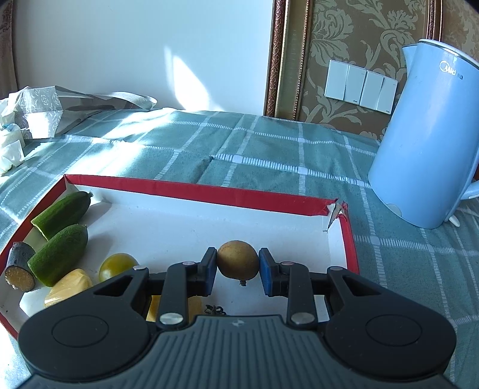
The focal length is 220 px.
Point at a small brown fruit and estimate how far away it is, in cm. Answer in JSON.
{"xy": [236, 259], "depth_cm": 13.0}
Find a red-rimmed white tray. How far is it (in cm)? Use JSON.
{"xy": [165, 223], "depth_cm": 20.9}
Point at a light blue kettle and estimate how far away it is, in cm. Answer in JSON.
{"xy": [426, 159], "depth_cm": 19.4}
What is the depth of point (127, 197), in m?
0.222
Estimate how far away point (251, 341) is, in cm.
4.8
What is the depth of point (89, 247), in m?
0.181
